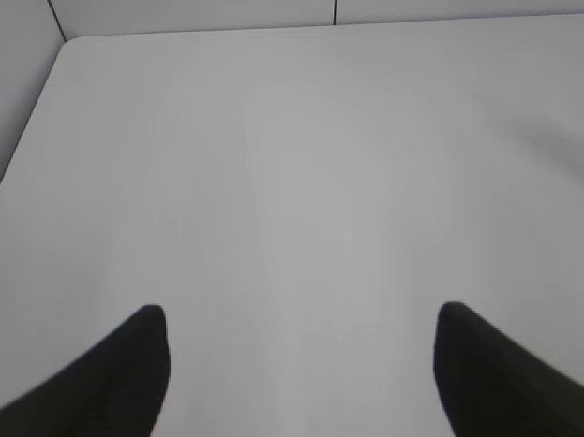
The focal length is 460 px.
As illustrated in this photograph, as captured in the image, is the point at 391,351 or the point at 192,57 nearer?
the point at 391,351

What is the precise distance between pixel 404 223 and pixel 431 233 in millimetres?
27

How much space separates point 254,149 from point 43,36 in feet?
1.212

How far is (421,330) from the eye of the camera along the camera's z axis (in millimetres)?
378

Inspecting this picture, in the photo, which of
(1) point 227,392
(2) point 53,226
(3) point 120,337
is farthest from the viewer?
(2) point 53,226

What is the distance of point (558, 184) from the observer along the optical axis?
47.6 centimetres

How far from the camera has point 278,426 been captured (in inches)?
13.12

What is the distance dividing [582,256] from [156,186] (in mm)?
415

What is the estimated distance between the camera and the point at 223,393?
1.142 ft

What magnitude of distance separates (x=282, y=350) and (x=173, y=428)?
9.5 cm

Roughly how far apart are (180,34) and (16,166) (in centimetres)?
30.8

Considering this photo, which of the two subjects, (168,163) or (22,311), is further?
(168,163)

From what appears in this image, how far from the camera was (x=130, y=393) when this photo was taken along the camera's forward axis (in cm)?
9.5

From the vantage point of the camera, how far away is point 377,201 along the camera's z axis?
467 mm

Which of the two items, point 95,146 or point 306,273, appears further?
point 95,146

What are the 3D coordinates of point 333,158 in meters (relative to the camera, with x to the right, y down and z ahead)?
(0.046, -0.066, 0.507)

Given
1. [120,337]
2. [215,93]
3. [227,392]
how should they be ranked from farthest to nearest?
[215,93] → [227,392] → [120,337]

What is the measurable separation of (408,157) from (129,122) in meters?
0.330

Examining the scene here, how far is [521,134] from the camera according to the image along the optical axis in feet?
1.723

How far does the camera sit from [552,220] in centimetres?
44.7

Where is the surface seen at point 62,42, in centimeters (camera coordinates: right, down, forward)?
(-34.5, -26.5, 68.9)

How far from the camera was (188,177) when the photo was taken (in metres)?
0.494

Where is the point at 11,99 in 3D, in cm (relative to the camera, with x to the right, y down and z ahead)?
(-33.9, -14.4, 55.7)
